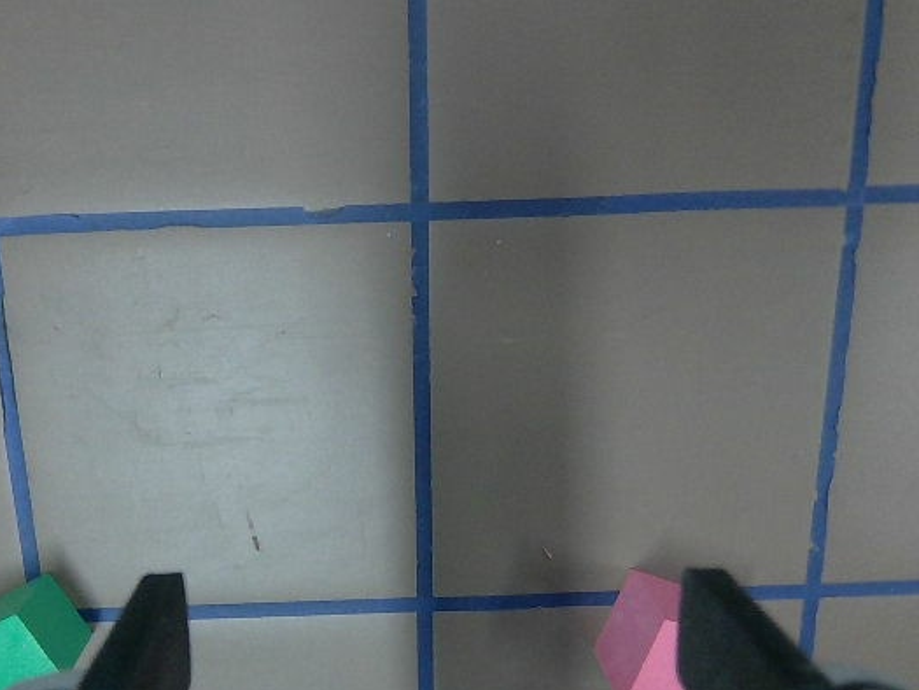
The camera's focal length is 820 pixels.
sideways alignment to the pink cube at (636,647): right: 131mm
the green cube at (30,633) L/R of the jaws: left
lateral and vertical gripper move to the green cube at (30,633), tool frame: left: 209mm and down: 156mm
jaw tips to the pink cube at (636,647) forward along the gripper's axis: 277mm
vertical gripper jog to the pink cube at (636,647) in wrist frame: down: 166mm
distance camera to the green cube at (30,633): 456mm
